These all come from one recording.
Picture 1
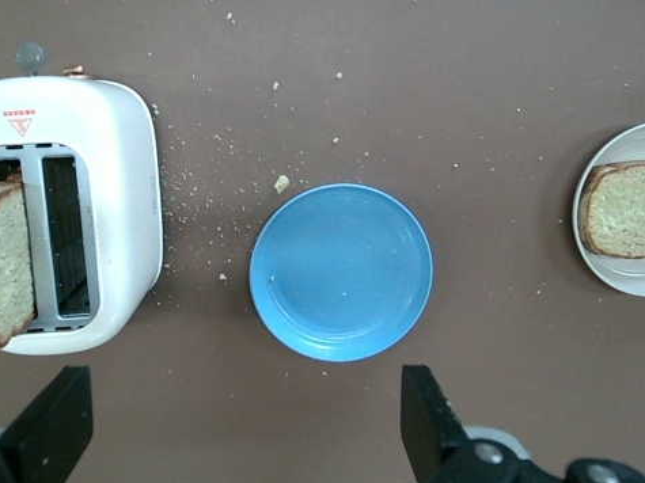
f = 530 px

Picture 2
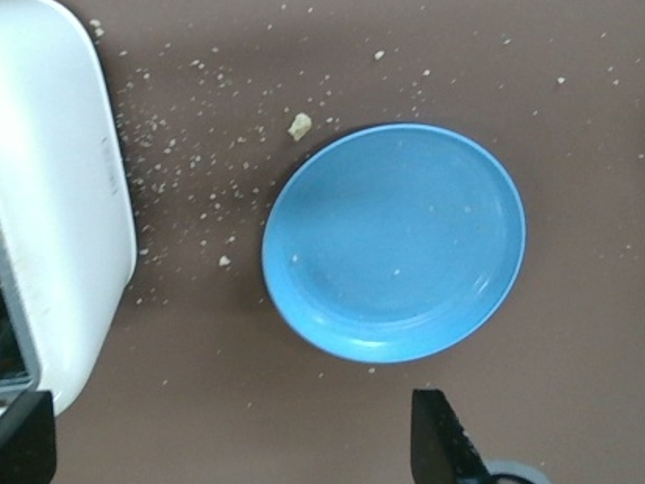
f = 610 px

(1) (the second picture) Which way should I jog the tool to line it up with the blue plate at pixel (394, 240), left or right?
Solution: Right
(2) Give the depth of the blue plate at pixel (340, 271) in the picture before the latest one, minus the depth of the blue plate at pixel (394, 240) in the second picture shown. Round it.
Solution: 11 cm
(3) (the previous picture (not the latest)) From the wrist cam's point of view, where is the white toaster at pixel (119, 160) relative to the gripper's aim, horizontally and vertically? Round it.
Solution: 12 cm to the left; 5 cm up
